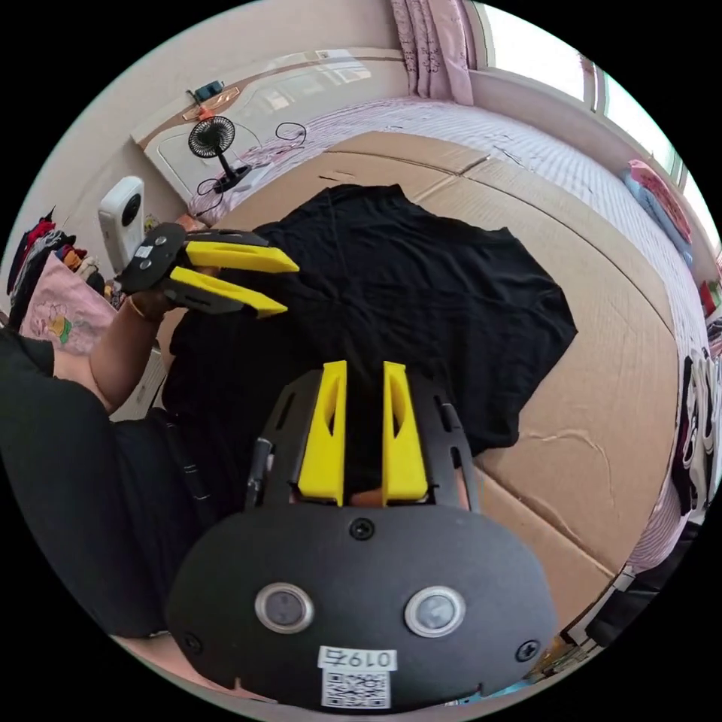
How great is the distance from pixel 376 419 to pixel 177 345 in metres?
0.344

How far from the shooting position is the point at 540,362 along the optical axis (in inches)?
6.80

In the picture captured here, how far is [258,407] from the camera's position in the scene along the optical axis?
8.62 inches

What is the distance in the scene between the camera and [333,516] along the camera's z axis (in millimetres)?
47

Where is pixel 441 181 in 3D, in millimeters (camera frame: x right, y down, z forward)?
(155, -364, 307)

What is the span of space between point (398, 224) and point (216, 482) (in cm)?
43.3

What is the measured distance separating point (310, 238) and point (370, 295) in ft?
0.502

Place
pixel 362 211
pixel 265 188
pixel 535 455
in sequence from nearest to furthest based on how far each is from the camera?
pixel 535 455 → pixel 362 211 → pixel 265 188

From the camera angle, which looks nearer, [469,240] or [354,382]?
[354,382]

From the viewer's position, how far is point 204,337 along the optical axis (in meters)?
0.268

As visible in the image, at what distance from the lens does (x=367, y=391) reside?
199 millimetres

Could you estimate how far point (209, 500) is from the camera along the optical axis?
19.7 cm

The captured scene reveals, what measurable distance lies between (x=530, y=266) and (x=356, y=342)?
0.835 ft

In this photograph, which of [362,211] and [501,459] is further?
[362,211]

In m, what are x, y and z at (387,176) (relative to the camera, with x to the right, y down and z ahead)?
(0.051, -0.399, 0.339)

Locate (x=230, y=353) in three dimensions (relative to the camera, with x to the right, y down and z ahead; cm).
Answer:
(-17.6, -1.6, 24.8)

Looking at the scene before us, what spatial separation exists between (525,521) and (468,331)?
20.4 cm

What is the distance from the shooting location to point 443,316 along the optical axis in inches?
8.23

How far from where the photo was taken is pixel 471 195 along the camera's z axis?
0.924 ft

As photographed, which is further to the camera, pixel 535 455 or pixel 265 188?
pixel 265 188

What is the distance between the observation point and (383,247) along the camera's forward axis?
0.835 feet

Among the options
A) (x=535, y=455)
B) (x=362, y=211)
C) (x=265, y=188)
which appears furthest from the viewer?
(x=265, y=188)

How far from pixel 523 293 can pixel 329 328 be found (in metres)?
0.234
